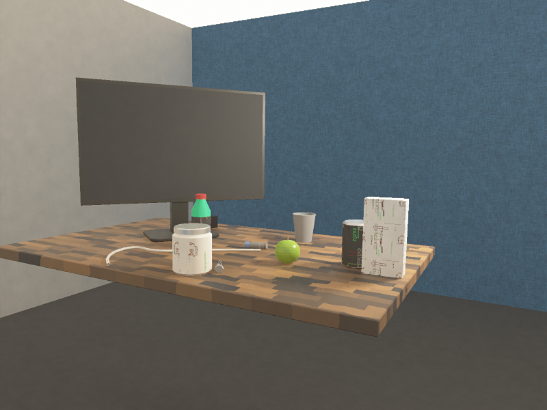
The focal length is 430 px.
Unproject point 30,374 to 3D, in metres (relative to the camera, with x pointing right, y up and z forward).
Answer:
(-1.289, -0.898, 2.299)

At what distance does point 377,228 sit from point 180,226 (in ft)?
1.45

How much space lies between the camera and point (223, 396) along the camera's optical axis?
2.11m

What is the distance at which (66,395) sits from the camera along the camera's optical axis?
82.67 inches

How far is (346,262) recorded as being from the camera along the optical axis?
1.05 m

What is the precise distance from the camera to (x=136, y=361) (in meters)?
2.46

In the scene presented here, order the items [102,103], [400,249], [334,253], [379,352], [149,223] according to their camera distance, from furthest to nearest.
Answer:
1. [379,352]
2. [149,223]
3. [102,103]
4. [334,253]
5. [400,249]

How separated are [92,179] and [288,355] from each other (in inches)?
67.20

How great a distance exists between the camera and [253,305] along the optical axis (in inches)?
32.74

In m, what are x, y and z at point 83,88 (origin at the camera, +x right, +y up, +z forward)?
(-0.548, 0.335, 1.247)

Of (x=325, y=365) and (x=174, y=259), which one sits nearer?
(x=174, y=259)

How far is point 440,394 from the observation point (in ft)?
7.08

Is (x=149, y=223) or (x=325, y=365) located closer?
(x=149, y=223)

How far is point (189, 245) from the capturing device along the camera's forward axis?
0.94m

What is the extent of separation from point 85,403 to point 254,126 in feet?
5.10

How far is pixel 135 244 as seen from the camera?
4.165ft

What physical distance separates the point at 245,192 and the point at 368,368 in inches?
57.35
